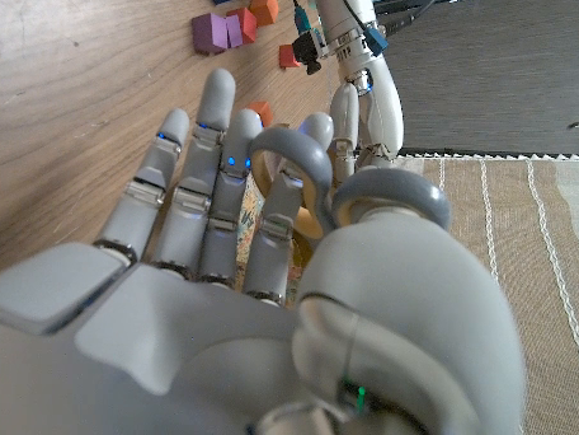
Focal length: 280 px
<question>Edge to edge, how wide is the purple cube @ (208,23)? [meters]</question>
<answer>0.035 meters</answer>
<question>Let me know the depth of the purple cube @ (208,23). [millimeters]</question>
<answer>280 millimeters</answer>
